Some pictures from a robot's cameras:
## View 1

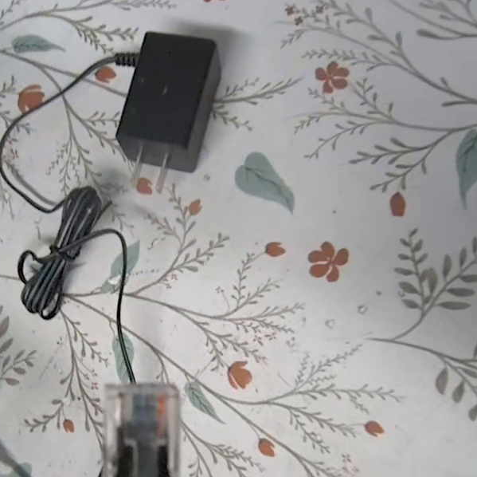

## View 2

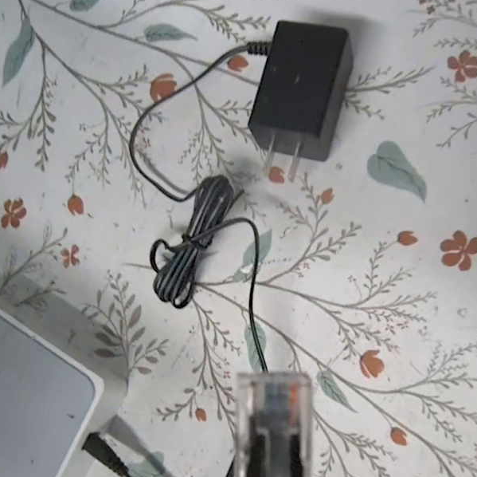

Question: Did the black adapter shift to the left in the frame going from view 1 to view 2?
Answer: no

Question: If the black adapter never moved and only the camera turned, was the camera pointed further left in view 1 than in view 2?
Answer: no

